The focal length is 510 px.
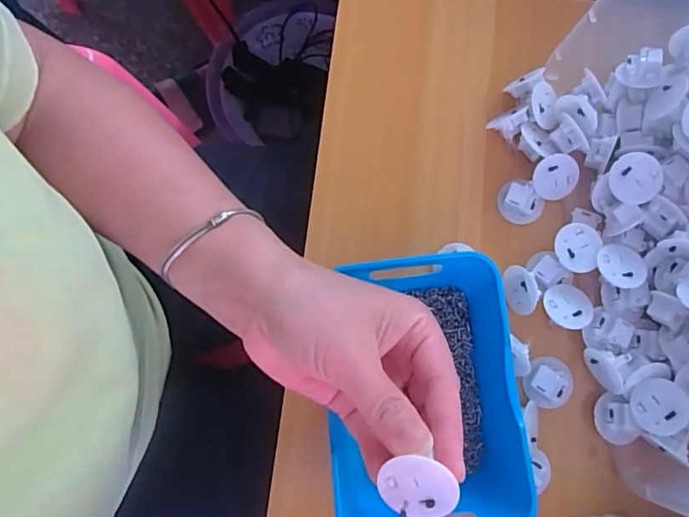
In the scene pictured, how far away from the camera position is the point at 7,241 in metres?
0.22

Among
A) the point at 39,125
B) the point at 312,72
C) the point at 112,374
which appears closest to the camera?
the point at 112,374

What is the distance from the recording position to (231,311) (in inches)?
10.29

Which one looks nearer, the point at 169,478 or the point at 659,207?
the point at 659,207

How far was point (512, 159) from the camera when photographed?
0.36 metres

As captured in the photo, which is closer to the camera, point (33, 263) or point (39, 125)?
point (33, 263)

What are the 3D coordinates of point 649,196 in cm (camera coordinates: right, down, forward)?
(20.1, -4.0, 31.3)

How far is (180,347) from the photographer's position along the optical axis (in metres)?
0.54

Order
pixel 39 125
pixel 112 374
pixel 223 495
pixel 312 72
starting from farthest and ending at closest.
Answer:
pixel 312 72
pixel 223 495
pixel 39 125
pixel 112 374

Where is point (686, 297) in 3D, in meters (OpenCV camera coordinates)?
(0.209, 0.024, 0.291)

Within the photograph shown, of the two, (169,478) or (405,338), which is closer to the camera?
(405,338)

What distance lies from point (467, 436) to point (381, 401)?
14.5 centimetres

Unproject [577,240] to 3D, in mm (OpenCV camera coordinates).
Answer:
(157, -12, 328)

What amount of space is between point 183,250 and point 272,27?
742 mm

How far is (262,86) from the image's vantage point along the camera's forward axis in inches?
34.80

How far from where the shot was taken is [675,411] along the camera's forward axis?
0.29 meters

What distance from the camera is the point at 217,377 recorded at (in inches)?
20.68

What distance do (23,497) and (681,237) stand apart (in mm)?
359

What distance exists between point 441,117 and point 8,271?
0.28 meters

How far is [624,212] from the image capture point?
31.9 cm

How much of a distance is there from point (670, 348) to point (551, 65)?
0.697 feet

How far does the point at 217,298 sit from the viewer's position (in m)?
0.27

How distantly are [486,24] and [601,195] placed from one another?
0.17 meters
